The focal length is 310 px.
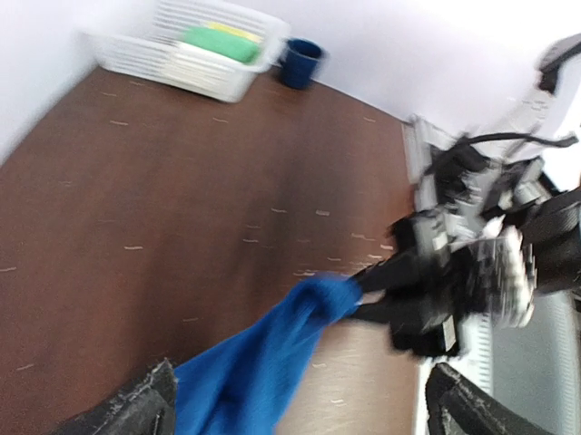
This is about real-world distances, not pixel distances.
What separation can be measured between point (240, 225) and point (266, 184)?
0.278 ft

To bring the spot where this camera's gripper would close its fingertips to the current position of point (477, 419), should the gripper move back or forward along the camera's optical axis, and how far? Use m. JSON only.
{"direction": "back", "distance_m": 0.034}

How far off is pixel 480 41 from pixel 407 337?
699 mm

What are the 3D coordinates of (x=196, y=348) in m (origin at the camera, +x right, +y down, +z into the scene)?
(-0.112, 0.134, 0.307)

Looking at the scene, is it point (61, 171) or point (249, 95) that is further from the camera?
point (249, 95)

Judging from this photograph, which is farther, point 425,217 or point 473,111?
point 473,111

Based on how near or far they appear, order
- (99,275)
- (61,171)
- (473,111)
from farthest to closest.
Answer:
(473,111), (61,171), (99,275)

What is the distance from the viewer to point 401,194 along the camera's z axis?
0.554 meters

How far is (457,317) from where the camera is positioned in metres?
0.168

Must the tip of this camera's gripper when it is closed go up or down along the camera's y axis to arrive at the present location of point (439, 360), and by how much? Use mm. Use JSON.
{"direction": "down", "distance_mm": 35}

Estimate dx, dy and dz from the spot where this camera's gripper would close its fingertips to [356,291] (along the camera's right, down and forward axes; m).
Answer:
(0.032, -0.016, 0.078)

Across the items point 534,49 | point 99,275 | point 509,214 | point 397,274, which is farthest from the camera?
point 534,49

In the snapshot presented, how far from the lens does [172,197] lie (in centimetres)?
38.7

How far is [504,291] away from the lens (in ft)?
0.356

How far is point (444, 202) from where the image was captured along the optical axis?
0.577m

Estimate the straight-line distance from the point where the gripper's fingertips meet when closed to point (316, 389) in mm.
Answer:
273

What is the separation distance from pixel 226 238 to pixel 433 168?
0.465 metres

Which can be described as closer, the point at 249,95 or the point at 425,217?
the point at 425,217

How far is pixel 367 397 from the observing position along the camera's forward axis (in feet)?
1.115

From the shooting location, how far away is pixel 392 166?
1.920ft

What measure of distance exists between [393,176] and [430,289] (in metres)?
0.441

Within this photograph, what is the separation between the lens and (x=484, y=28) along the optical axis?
1.648ft

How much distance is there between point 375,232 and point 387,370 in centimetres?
21.5

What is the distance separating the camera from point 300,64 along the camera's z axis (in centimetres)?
55.4

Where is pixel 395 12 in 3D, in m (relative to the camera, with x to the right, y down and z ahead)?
(0.209, -0.463, 0.524)

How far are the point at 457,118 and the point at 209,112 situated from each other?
641 mm

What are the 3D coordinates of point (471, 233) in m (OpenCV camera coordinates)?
(0.360, 0.013, 0.566)
